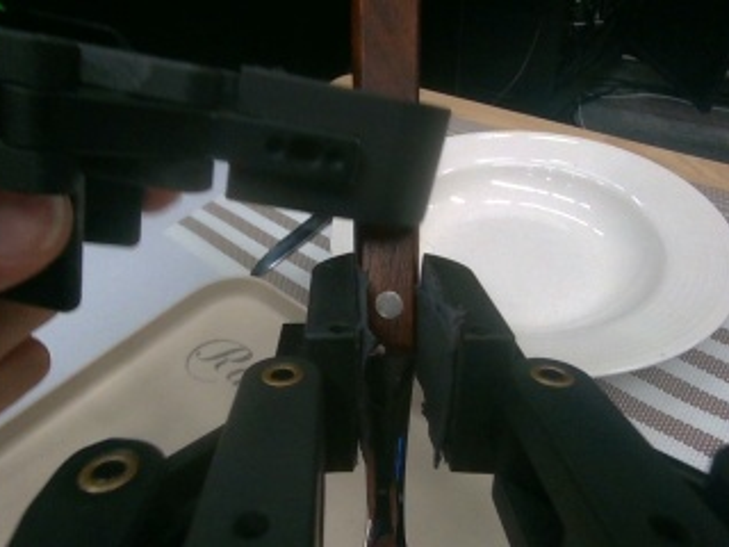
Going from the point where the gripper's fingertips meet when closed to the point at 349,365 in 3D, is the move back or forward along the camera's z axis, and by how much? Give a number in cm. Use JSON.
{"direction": "back", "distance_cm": 3.9}

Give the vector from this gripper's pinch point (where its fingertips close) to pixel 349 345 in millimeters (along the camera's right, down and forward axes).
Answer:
(-5, 4, -40)

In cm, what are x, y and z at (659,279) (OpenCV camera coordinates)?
(15.1, 0.3, 26.1)

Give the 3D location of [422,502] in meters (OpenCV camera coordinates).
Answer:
(0.024, 0.096, 0.209)

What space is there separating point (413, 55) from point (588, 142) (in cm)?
28.9

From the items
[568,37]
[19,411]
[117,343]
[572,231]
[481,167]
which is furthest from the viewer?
[568,37]

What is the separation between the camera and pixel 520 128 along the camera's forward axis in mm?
476

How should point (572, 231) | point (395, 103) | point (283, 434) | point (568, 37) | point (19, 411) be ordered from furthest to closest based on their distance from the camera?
point (568, 37) > point (572, 231) > point (19, 411) > point (395, 103) > point (283, 434)

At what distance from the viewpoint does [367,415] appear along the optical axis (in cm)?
8.7

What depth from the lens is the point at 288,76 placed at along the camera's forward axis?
0.081 m

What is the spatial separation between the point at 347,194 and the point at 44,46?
45mm

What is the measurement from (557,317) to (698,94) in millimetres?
1561

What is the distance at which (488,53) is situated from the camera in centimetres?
140.8

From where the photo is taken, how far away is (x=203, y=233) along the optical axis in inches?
14.32

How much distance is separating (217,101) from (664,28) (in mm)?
1930

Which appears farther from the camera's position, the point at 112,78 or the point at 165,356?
the point at 165,356

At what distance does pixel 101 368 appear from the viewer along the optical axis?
0.266 meters

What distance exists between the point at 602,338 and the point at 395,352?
0.577 ft

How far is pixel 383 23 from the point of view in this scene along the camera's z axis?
0.089m

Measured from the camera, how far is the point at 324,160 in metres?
0.087

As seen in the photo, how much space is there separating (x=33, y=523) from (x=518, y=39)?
60.54 inches

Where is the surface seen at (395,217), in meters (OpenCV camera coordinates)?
(0.005, -0.009, 0.078)

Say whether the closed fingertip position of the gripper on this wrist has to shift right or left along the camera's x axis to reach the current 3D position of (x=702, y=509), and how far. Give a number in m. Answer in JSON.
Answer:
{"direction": "right", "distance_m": 0.030}

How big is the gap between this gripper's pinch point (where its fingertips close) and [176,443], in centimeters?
17.4

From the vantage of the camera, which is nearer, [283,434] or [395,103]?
[283,434]

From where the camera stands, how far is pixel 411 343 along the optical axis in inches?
3.58

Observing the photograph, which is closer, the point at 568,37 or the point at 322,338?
the point at 322,338
